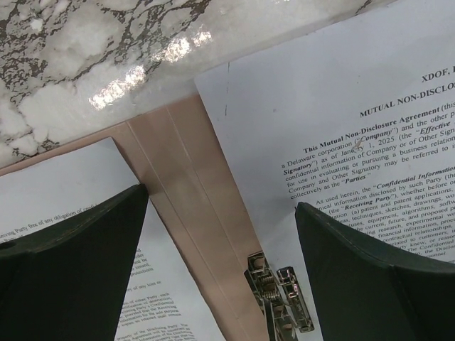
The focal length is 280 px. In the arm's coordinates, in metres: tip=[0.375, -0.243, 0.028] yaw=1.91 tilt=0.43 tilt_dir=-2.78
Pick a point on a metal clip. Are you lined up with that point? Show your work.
Metal clip: pixel (285, 323)
Spot straight below the gripper: (218, 200)
Error right in the picture ~ 0.047 m
Error up in the picture ~ -0.105 m
Picture right, in the arm's axes = (cos(yaw), sin(yaw)) = (cos(1.91), sin(1.91)) = (-0.333, 0.943)
Picture up, in the arm's axes = (-sin(yaw), cos(yaw)) = (-0.943, -0.333)
Move = error right * picture right + error up * picture up = 0.047 * (-0.333, 0.943) + (-0.105) * (-0.943, -0.333) = (0.083, 0.079) m
New position = tip + move = (0.375, -0.243) + (0.083, 0.079) = (0.458, -0.164) m
Length of the move = sqrt(0.083**2 + 0.079**2) = 0.115 m
Lined up (within 0.02 m)? 0.115 >= 0.02, so no
